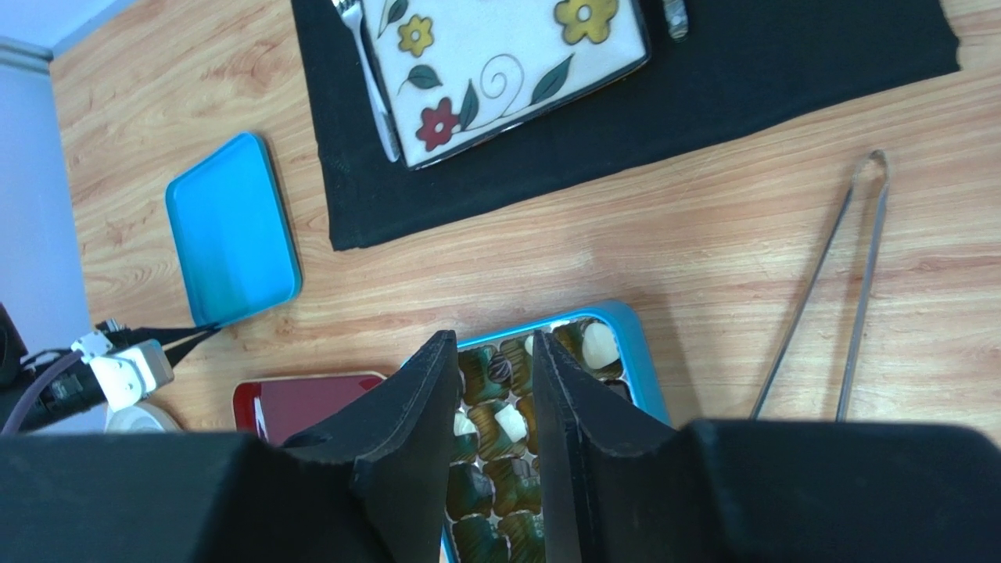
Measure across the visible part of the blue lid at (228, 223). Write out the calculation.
Actual size ≈ 18.7 cm
Edge pixels: (211, 155), (251, 315)
Apparent size = √((251 − 211)² + (315 − 155)²) = 165 px
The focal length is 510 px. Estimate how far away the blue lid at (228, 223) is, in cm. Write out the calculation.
Distance = focal length × actual size ÷ apparent size = 510 × 18.7 ÷ 165 = 57.8 cm
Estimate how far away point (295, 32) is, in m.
0.50
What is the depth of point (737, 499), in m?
0.03
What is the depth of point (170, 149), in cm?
61.1
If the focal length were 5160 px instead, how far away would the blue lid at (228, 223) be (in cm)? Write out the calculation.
Distance = focal length × actual size ÷ apparent size = 5160 × 18.7 ÷ 165 = 584.8 cm
